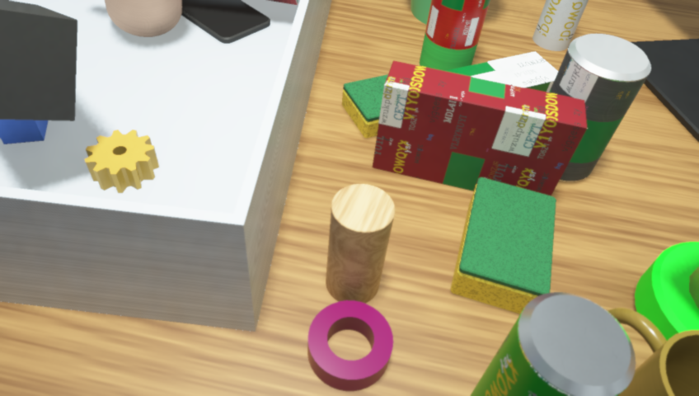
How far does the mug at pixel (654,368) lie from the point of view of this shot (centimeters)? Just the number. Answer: 29.0
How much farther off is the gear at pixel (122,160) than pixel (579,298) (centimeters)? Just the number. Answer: 18.7
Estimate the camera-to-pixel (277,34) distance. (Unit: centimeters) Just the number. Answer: 63.2
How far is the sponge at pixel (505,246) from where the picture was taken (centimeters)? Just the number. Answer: 40.0
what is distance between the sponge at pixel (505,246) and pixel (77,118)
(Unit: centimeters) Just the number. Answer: 40.9
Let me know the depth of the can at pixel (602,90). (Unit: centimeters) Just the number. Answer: 42.2
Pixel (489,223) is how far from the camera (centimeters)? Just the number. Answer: 41.4
